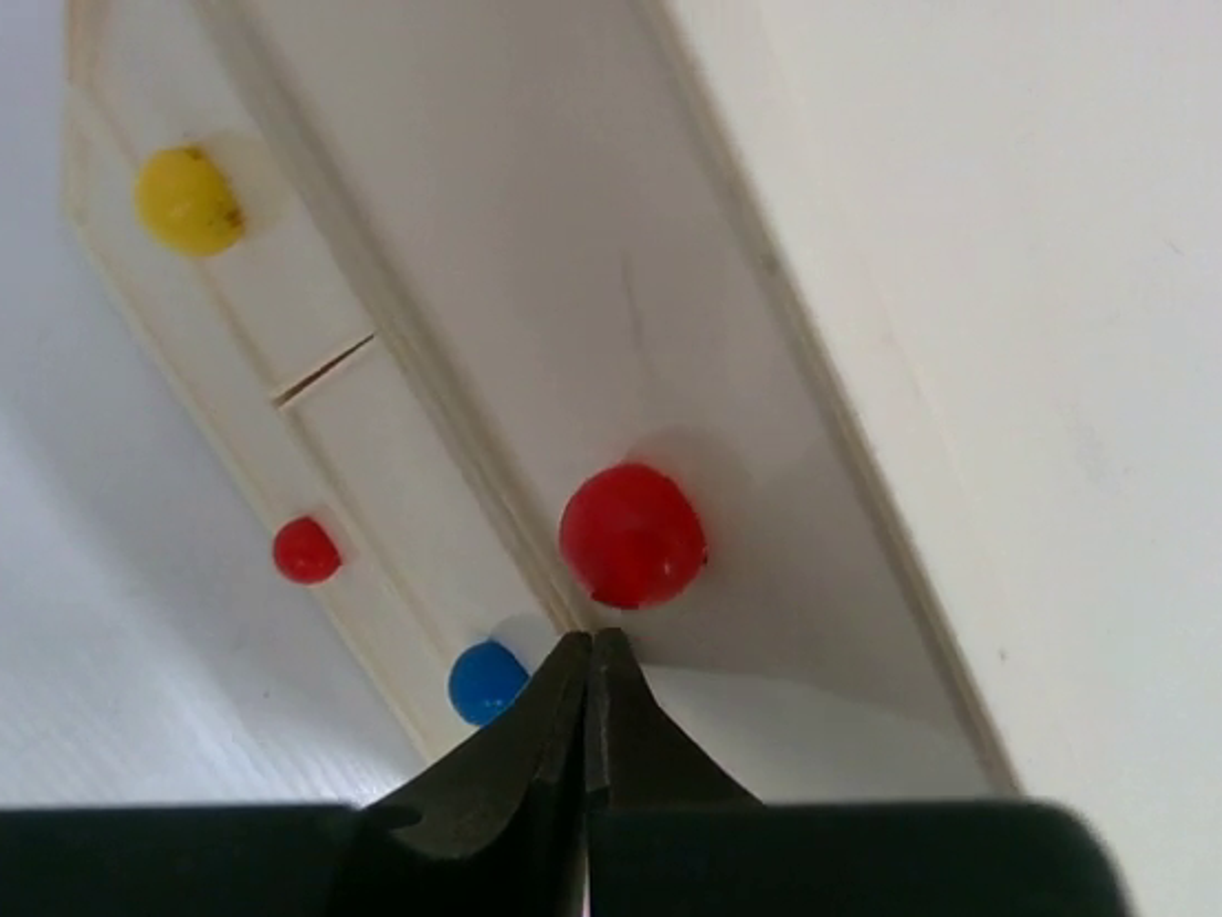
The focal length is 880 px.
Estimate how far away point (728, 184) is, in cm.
7.8
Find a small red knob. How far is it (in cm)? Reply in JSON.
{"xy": [303, 551], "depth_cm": 22.9}
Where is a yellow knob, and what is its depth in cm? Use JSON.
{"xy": [186, 199], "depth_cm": 14.9}
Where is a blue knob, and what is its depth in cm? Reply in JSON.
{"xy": [485, 675], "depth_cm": 17.8}
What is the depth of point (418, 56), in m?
0.10
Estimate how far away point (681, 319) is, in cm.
9.0
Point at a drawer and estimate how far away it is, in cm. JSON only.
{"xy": [146, 76], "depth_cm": 15.6}
